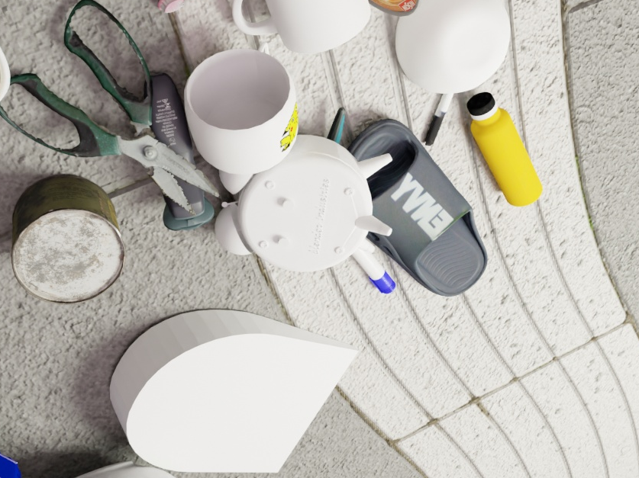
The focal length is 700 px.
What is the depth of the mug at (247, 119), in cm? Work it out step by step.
Endpoints: (241, 49), (241, 175)
Actual span ≈ 10.9 cm
Apparent span = 175 - 49 = 126 px
Depth = focal length · actual span / apparent span = 700 · 10.9 / 126 = 60.6 cm
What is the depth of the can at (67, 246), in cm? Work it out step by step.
Endpoints: (67, 174), (67, 303)
Actual span ≈ 11.2 cm
Apparent span = 303 - 174 = 129 px
Depth = focal length · actual span / apparent span = 700 · 11.2 / 129 = 60.8 cm
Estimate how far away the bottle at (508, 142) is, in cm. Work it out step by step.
Endpoints: (475, 94), (530, 204)
Actual span ≈ 13.4 cm
Apparent span = √((530 - 475)² + (204 - 94)²) = 123 px
Depth = focal length · actual span / apparent span = 700 · 13.4 / 123 = 76.3 cm
